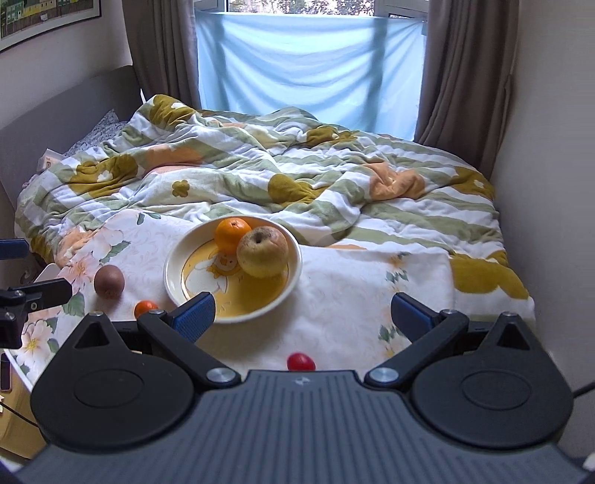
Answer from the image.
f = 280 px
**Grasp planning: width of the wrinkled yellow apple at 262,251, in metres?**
0.069 m

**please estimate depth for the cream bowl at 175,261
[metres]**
0.384 m

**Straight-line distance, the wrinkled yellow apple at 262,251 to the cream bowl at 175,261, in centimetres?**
14.5 cm

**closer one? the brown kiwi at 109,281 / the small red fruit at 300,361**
the small red fruit

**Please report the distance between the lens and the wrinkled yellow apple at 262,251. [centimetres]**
34.9 cm

